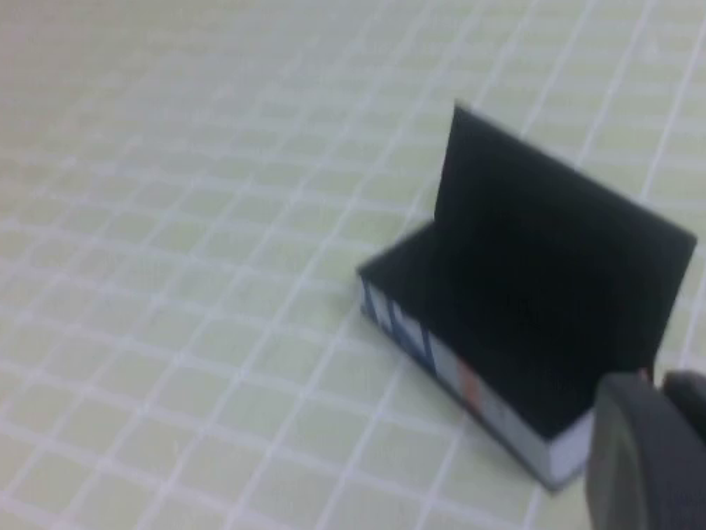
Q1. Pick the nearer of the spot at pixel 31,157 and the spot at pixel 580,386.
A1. The spot at pixel 580,386

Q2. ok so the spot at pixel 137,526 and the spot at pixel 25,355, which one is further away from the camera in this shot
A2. The spot at pixel 25,355

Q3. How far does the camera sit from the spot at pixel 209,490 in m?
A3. 0.459 m

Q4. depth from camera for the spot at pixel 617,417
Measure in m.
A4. 0.106 m

